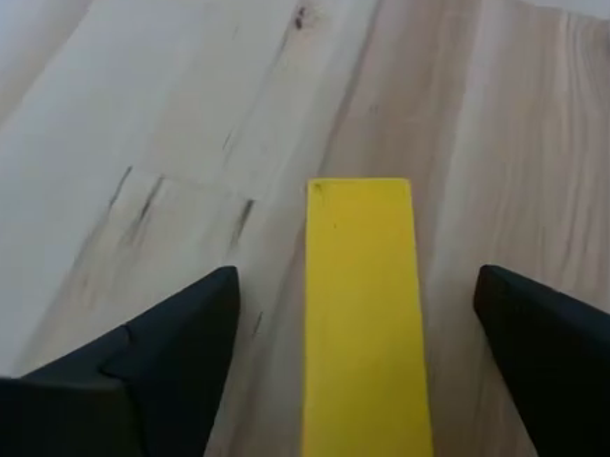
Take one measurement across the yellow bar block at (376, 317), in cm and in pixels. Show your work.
Physical span ~ 2.3 cm
Opposite edges: (305, 317), (421, 317)
Apparent span = 421 - 305 = 116 px
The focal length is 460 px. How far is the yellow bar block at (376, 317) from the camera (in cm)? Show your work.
Depth = focal length * physical span / apparent span = 460 * 2.3 / 116 = 9.1 cm
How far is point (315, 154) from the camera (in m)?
0.115
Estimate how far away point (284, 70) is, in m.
0.126
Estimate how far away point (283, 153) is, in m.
0.115
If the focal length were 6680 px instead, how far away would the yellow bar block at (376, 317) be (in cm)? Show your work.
Depth = focal length * physical span / apparent span = 6680 * 2.3 / 116 = 132.4 cm
